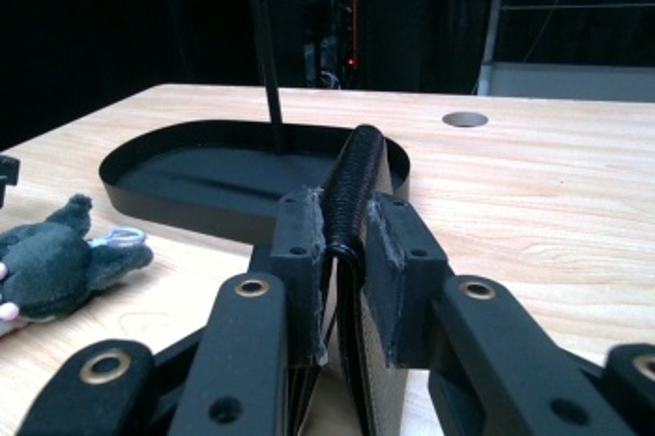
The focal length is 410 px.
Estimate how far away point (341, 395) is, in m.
0.19
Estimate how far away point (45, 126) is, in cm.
113.2
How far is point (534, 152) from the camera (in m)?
0.38
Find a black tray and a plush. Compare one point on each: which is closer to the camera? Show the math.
Black tray: pixel (199, 178), depth ≈ 39.9 cm
Plush: pixel (29, 277), depth ≈ 23.5 cm
Compare the depths: 23.5 < 39.9
Closer to the camera: plush
